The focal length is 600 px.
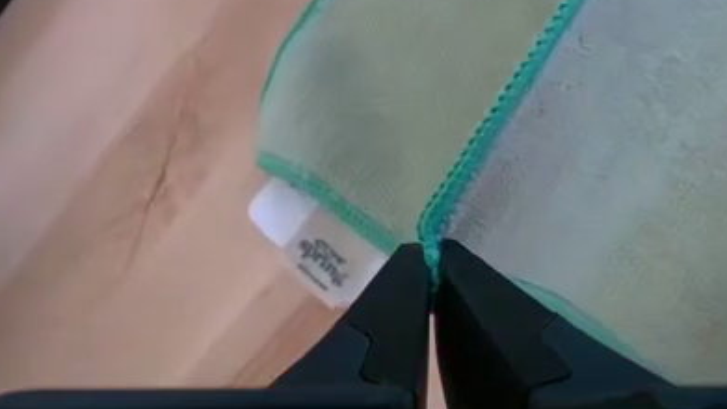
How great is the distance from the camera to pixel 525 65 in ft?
0.594

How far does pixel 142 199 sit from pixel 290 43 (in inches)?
3.24

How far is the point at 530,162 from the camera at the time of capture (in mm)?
178

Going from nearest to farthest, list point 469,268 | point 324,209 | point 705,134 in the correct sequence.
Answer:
1. point 469,268
2. point 705,134
3. point 324,209

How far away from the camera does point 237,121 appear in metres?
0.217

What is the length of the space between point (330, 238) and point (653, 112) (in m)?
0.105

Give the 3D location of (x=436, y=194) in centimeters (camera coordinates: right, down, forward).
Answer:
(2.3, -0.3, 18.8)

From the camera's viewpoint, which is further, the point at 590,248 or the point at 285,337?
the point at 285,337

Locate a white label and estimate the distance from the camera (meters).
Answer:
(315, 255), 0.201 meters

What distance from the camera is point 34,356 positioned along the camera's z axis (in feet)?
0.796

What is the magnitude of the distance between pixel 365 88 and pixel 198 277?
0.090m

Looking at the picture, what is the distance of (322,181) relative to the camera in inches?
7.90

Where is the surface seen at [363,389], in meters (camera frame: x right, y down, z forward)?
(0.000, 0.011, 0.037)

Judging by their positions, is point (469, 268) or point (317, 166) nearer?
point (469, 268)

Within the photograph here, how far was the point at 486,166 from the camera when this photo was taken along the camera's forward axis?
0.602 feet

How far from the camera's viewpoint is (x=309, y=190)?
20.3 centimetres

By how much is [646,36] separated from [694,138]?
3.2 centimetres

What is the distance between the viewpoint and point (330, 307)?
0.651 ft
